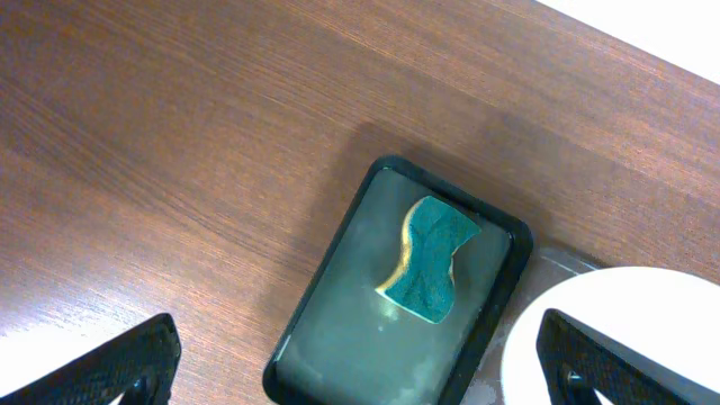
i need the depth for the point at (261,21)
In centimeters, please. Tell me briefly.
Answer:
Looks like 43.0 cm.
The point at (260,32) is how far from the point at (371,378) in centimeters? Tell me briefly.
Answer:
Approximately 41.2 cm.
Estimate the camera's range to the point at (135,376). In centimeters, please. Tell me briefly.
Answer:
Roughly 7.9 cm from the viewpoint.
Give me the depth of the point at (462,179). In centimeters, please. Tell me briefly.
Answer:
Estimated at 42.2 cm.
